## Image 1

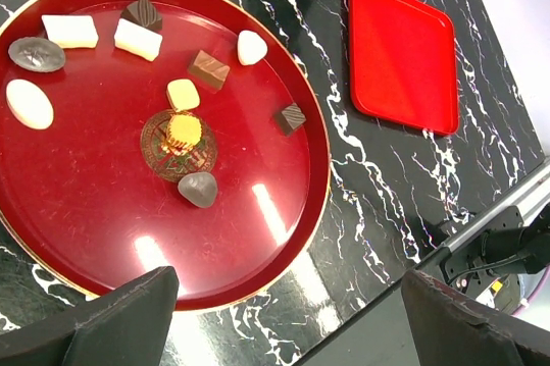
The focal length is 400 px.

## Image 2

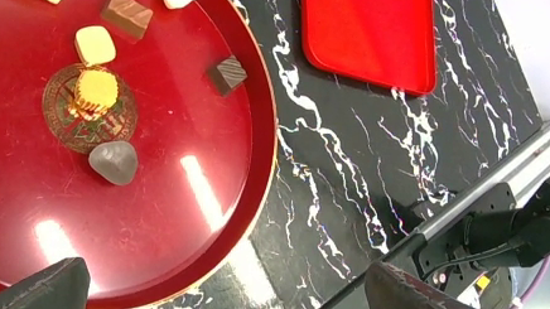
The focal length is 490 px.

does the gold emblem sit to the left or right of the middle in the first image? left
